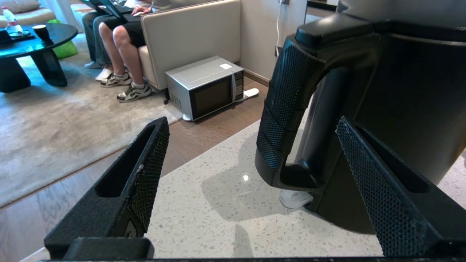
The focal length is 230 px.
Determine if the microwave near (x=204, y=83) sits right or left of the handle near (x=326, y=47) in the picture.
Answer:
left
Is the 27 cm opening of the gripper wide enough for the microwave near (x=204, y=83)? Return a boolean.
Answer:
False
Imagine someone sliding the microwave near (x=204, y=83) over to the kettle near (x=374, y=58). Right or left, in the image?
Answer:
right
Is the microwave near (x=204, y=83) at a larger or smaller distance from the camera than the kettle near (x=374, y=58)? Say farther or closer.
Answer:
farther
